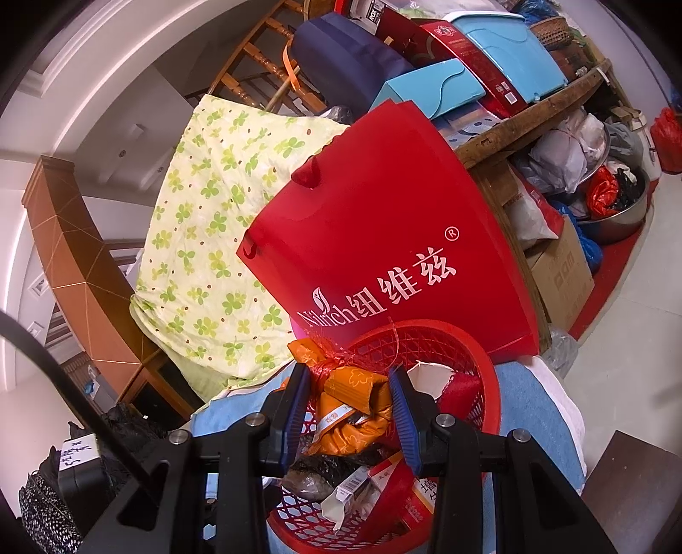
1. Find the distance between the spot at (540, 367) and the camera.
approximately 27.5 cm
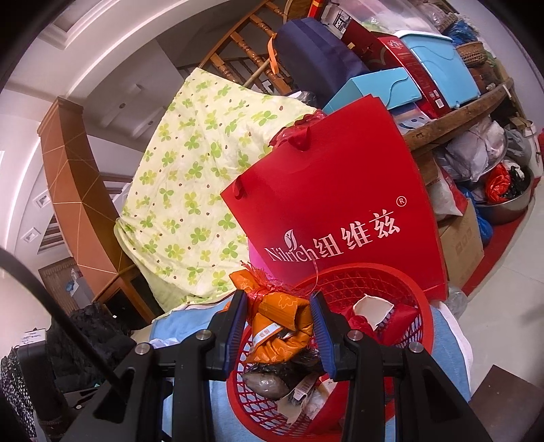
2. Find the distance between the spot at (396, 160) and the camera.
approximately 20.1 cm
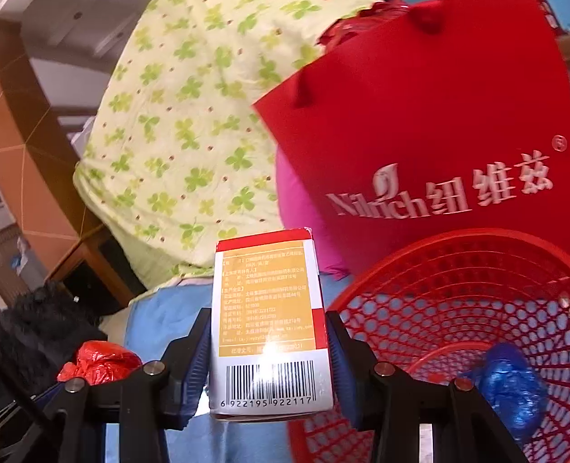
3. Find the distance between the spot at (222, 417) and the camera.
approximately 8.4 cm
